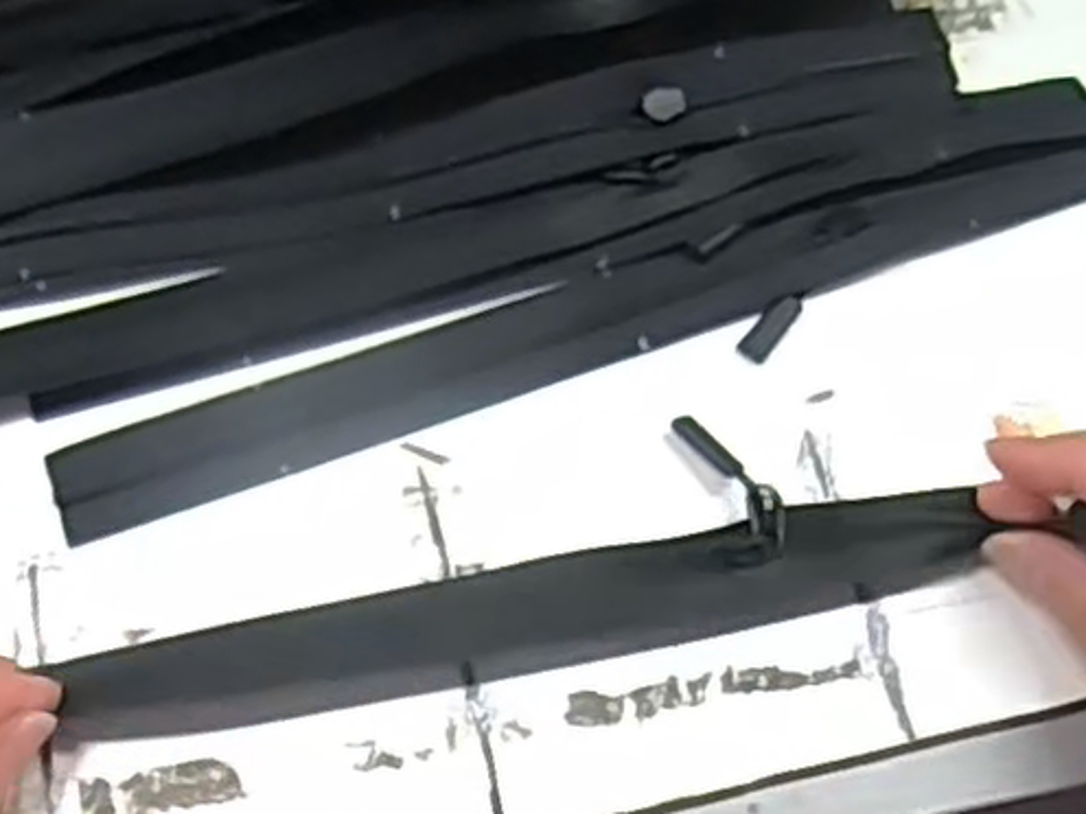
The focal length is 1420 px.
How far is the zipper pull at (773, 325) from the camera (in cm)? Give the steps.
Endpoints: (797, 294), (746, 360)
Physical span: about 2.5 cm
Span in pixels = sqrt((797 - 746)^2 + (360 - 294)^2) = 83 px
Distance = focal length * physical span / span in pixels = 1420 * 2.5 / 83 = 42.8 cm
